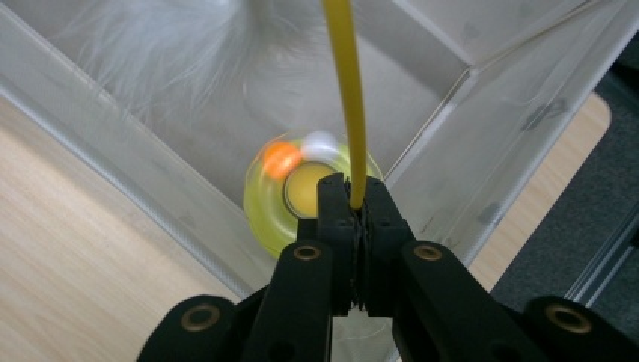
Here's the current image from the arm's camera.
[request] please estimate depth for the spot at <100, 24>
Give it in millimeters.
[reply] 324 mm
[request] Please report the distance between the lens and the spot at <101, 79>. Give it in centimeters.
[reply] 32 cm
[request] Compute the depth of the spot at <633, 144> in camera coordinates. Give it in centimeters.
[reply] 108 cm
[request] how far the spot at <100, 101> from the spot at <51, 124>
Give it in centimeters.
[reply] 22 cm
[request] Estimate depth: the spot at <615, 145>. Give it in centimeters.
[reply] 107 cm
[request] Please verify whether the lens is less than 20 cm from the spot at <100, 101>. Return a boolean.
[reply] false
